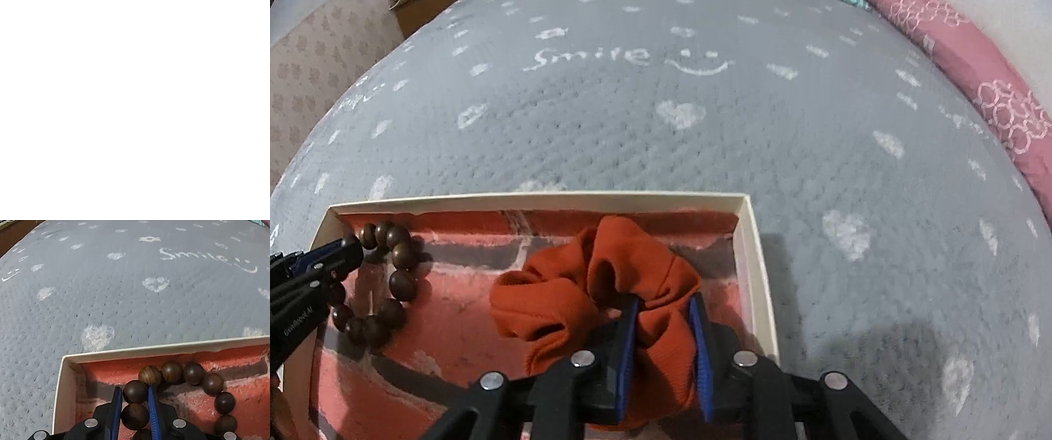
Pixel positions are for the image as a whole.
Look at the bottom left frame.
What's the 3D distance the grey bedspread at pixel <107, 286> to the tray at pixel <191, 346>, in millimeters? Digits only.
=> 169
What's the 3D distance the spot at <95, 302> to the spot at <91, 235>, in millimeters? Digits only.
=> 360
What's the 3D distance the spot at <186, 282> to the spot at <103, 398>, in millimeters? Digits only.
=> 199
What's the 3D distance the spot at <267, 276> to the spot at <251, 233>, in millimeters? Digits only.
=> 488
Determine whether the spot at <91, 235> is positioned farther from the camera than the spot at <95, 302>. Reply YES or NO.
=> YES.
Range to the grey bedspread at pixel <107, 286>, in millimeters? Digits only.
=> 250
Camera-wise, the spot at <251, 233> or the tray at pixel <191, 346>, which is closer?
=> tray at pixel <191, 346>
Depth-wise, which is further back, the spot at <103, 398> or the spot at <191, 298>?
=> spot at <191, 298>
